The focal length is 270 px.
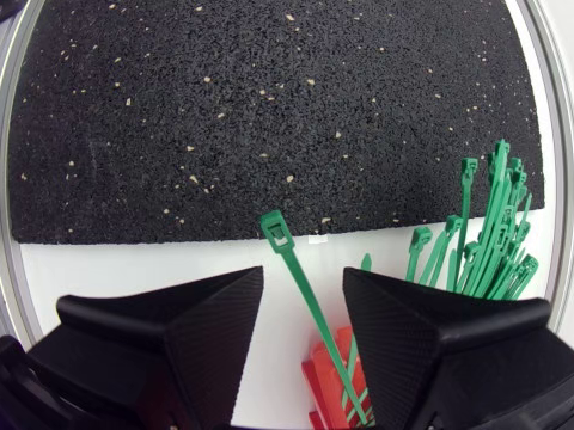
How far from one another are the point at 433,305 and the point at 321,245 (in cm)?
13.6

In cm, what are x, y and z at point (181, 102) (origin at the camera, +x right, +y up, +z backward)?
(-7.3, 7.5, -16.4)

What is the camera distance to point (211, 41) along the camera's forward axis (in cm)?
16.1

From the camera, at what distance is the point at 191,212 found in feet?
0.56

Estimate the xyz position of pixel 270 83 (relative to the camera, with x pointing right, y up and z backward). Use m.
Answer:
(-0.012, 0.091, -0.172)

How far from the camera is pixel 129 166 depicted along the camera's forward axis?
0.531ft

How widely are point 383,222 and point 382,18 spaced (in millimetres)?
177

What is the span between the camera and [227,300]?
9.1cm

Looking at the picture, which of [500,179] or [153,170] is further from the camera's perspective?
[153,170]

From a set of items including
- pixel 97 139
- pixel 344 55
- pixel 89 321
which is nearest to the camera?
pixel 89 321

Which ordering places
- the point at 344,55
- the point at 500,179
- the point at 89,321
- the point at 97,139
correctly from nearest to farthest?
the point at 89,321, the point at 500,179, the point at 97,139, the point at 344,55

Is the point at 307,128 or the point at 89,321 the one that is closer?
the point at 89,321

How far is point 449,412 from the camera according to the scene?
4.0 cm

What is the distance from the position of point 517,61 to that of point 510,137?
0.12m

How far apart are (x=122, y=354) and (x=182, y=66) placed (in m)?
0.18

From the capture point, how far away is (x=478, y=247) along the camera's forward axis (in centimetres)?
11.6

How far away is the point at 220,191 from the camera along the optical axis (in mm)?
174

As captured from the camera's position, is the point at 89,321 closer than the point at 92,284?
Yes

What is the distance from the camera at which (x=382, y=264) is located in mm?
209

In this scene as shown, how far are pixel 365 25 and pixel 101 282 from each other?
11.68 inches

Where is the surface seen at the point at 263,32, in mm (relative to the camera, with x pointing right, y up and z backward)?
(-19, 133, -167)

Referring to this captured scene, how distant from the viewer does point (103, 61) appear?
0.15 meters

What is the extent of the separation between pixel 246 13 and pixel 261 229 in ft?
0.53
